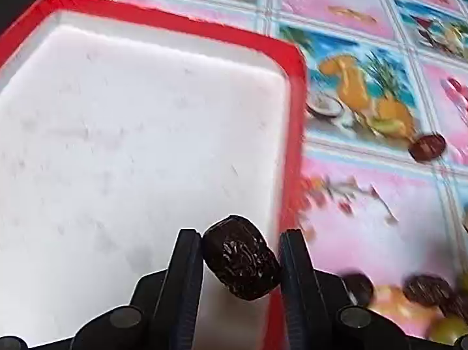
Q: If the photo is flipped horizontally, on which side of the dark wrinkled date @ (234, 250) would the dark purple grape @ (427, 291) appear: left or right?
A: left
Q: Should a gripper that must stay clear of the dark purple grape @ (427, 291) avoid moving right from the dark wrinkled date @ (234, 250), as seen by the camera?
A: yes
